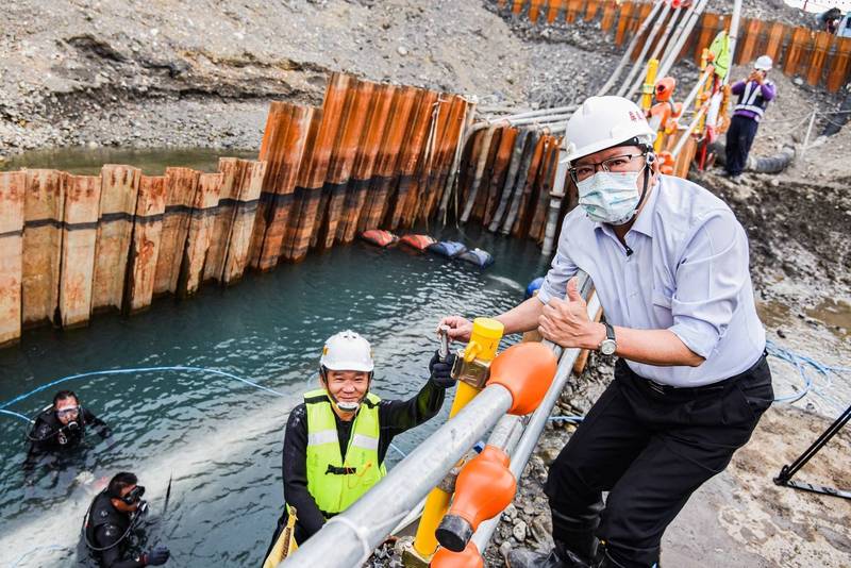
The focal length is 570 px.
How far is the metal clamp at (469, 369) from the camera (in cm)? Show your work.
Edge pixels: (453, 363), (488, 377)
True size ≈ 13.4 cm
Apparent size = √((488 - 453)² + (377 - 363)²) = 38 px
Depth = focal length × true size / apparent size = 570 × 13.4 / 38 = 201.0 cm
